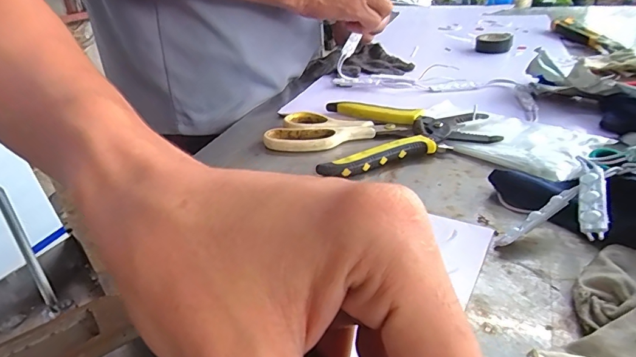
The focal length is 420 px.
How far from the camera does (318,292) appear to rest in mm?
93

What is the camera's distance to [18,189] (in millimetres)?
1027

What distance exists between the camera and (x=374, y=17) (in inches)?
18.64

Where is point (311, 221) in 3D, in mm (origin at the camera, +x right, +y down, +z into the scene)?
(-2, 10, 95)

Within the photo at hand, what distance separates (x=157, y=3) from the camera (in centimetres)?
43.7

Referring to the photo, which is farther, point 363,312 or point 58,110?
point 58,110

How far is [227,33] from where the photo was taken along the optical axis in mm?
443

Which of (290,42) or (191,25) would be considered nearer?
(191,25)

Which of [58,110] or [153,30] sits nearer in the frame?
[58,110]

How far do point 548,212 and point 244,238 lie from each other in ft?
0.73

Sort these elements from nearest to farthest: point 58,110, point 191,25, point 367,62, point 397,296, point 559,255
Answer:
point 397,296, point 58,110, point 559,255, point 191,25, point 367,62

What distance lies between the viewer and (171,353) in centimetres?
9.9

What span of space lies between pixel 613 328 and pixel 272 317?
0.545 ft

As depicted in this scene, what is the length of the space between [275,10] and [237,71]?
9.0 centimetres

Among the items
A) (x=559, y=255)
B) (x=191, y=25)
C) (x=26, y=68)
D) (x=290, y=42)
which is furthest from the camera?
(x=290, y=42)

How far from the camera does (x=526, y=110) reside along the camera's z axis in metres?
0.43

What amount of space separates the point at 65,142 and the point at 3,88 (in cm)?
8.5

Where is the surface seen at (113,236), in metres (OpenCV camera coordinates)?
(-0.053, 0.015, 0.109)

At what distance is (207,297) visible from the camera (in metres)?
0.10

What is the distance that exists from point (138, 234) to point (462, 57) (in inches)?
25.59

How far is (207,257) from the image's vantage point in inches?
3.83

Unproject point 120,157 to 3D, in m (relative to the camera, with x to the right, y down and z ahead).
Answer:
(-0.061, -0.006, 0.130)

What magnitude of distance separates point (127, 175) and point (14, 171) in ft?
3.73
